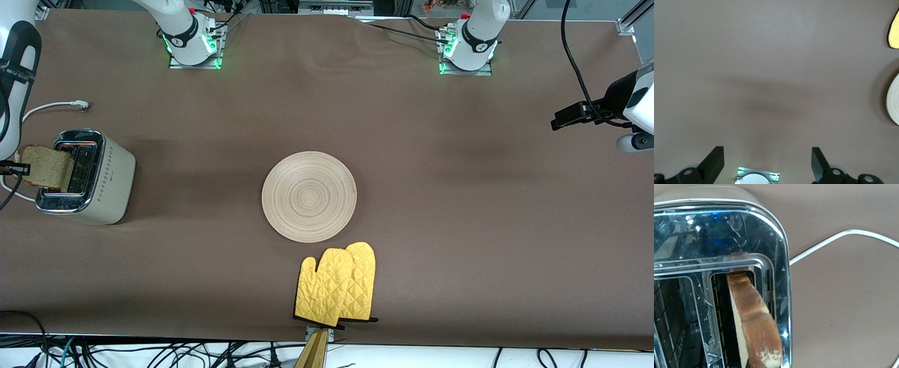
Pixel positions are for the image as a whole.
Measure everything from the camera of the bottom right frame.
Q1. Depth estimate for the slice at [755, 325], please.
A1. Around 0.144m

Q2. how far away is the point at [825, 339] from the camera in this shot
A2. Around 0.493m

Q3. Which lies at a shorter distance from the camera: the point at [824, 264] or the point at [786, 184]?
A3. The point at [786, 184]

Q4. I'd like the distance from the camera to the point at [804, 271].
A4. Around 0.427m

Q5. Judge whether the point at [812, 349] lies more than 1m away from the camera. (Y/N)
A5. N

